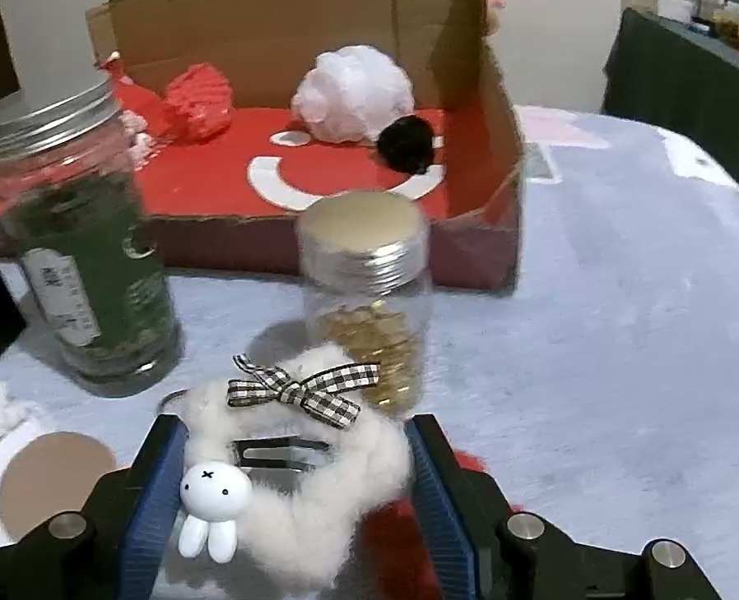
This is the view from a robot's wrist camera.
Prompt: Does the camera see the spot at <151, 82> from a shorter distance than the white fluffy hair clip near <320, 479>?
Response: No.

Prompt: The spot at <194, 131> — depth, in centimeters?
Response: ~37.7 centimeters.

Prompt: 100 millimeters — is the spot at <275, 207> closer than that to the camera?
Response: No.

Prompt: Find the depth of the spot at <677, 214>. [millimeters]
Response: ~299 millimeters.

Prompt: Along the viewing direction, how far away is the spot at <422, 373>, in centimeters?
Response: ~18.7 centimeters.

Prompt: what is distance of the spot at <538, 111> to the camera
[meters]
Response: ~0.438 meters.

